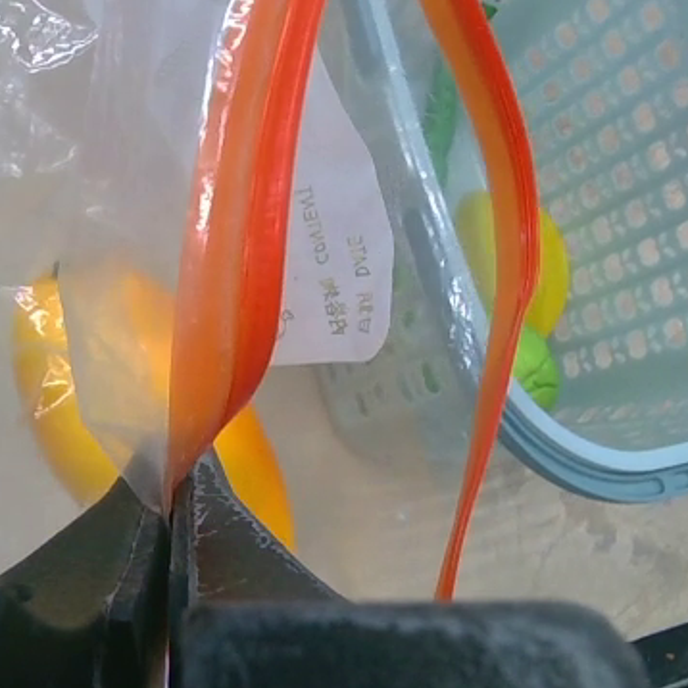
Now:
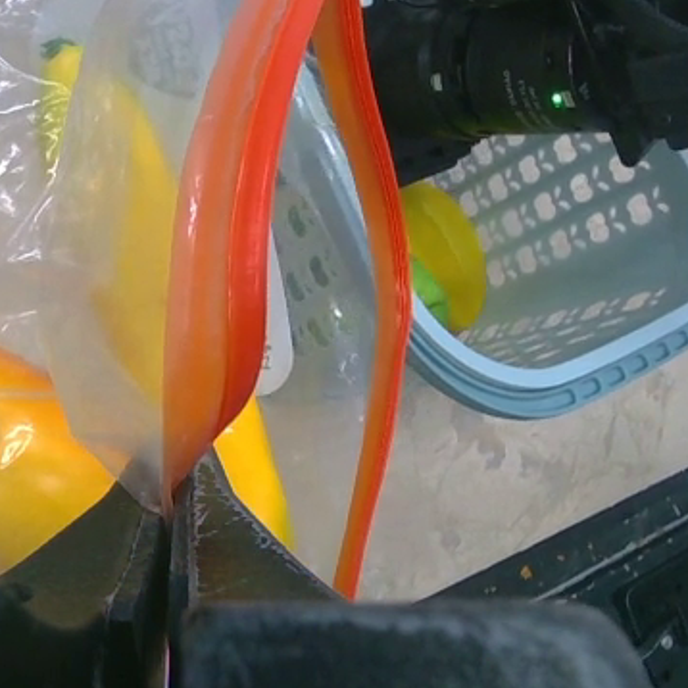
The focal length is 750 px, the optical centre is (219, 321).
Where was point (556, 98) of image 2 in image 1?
moved
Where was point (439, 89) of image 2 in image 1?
moved
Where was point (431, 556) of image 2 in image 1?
hidden
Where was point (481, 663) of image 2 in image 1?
on the gripper
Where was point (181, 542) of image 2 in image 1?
on the gripper
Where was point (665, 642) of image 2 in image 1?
out of view
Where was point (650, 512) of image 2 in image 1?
out of view
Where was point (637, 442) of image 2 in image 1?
out of view
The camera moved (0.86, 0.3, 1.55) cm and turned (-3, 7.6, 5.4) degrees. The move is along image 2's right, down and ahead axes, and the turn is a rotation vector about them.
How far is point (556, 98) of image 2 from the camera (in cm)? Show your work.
Match in image 1: it moved, so can't triangulate
Depth by eye ≈ 25.7 cm
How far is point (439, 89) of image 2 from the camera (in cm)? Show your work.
Match in image 1: it moved, so can't triangulate
Depth by eye ≈ 29.5 cm
